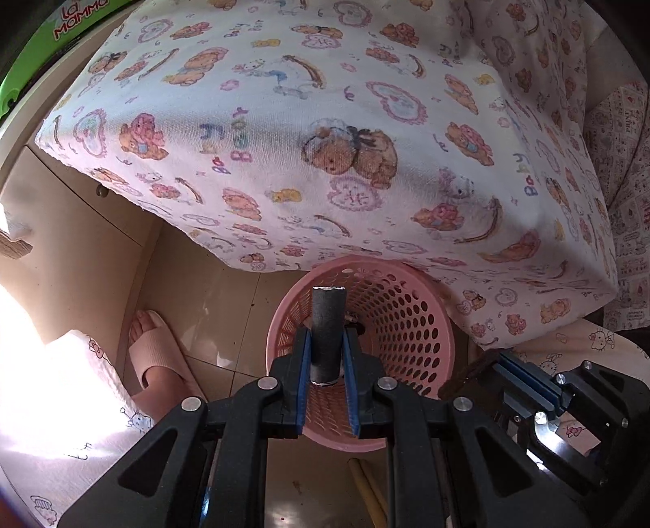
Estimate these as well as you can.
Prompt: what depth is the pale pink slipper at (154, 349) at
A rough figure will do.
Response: 36 cm, roughly.

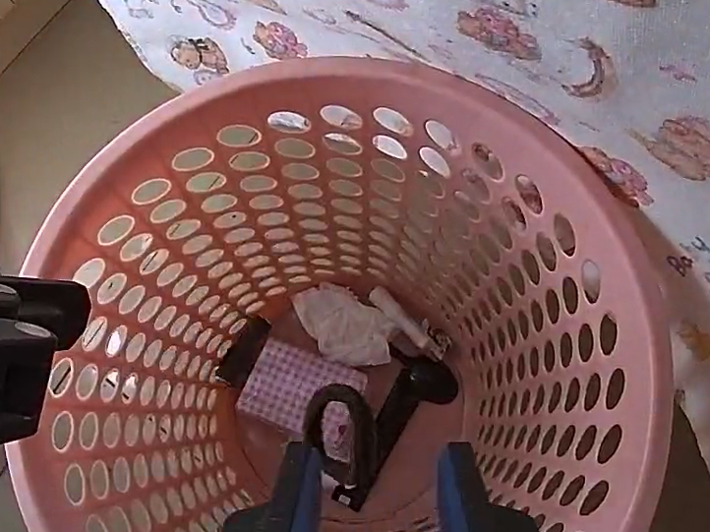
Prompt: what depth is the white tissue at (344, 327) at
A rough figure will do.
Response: 40 cm, roughly.

